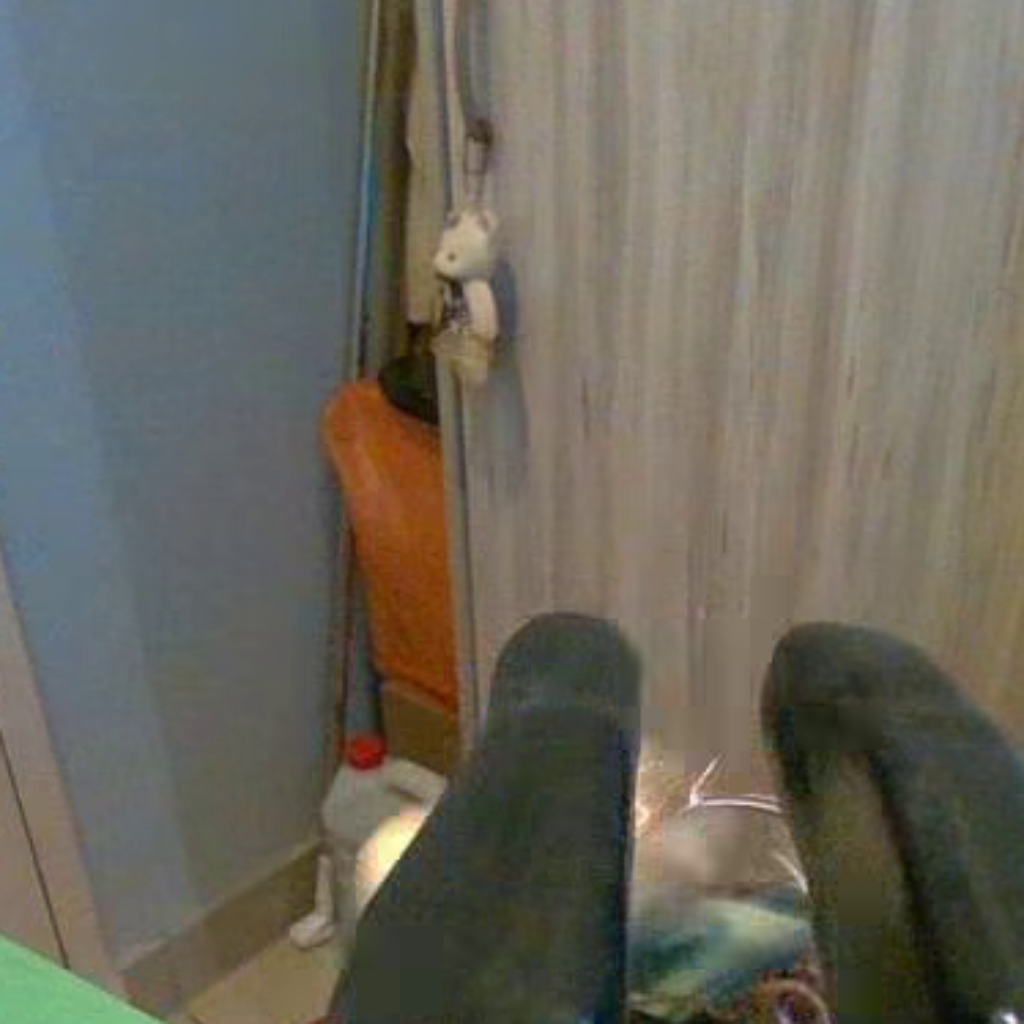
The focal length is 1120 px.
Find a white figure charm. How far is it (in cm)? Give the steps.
Pixel: (464, 261)
Opposite edges: (465, 209), (465, 379)
Span in the image = 379 - 209 = 170 px
Real span ≈ 11.7 cm
Depth = focal length × real span / span in the image = 1120 × 11.7 / 170 = 77.1 cm
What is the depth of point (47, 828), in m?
1.024
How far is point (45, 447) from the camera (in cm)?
93.5
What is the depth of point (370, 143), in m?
1.082
